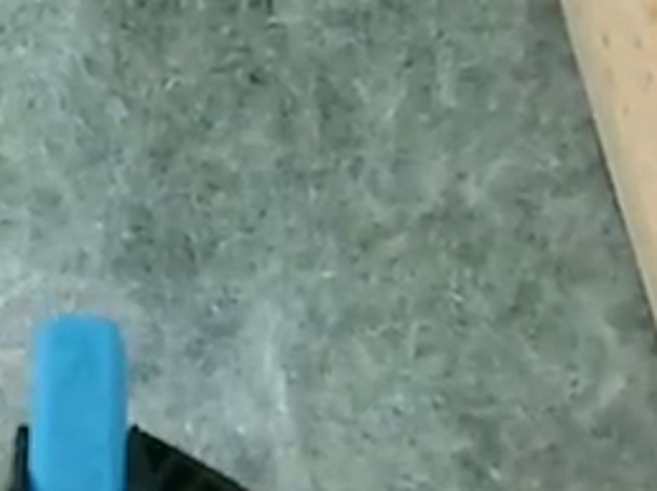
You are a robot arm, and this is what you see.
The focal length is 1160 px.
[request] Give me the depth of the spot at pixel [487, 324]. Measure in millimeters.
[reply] That's 164 mm.
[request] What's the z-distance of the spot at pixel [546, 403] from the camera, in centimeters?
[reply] Maybe 16.6 cm.
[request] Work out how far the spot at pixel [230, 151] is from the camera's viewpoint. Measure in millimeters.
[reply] The camera is 156 mm from the spot at pixel [230, 151].
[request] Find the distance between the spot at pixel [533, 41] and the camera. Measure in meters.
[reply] I'd say 0.160 m.
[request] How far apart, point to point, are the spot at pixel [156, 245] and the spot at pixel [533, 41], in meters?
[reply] approx 0.056 m
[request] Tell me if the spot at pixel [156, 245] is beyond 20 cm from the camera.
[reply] No.
